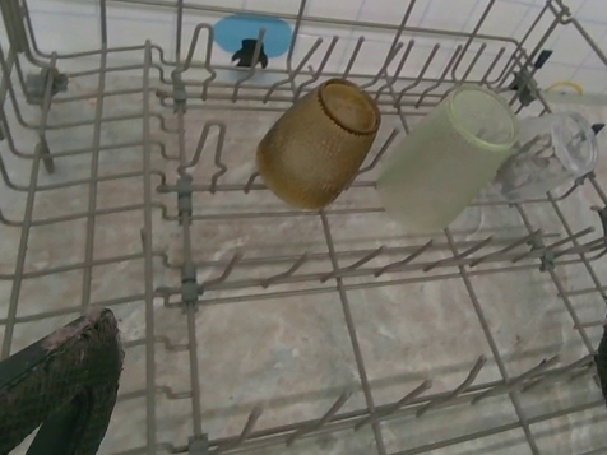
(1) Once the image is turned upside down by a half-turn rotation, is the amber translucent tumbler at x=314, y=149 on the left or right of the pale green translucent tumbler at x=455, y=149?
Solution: Right.
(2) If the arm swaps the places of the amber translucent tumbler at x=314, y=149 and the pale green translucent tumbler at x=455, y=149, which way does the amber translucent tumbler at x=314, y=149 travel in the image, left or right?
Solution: Right.
